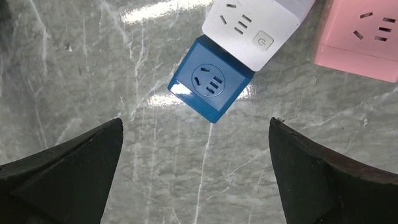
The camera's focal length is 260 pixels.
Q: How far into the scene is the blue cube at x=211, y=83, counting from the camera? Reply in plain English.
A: The blue cube at x=211, y=83 appears at a camera distance of 22.9 centimeters.
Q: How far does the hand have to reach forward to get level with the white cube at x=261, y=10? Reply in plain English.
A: In the gripper's forward direction, the gap from the tips to the white cube at x=261, y=10 measures 7.5 centimeters.
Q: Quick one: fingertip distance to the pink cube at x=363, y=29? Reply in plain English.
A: The pink cube at x=363, y=29 is located 13.4 centimeters from the end effector's fingertips.
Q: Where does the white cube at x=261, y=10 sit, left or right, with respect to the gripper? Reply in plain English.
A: From the hand's current position, the white cube at x=261, y=10 is to the right.
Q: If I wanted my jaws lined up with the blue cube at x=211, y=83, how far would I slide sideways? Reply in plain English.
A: To be in line with the blue cube at x=211, y=83, the fingertips should slide 1.2 centimeters right.
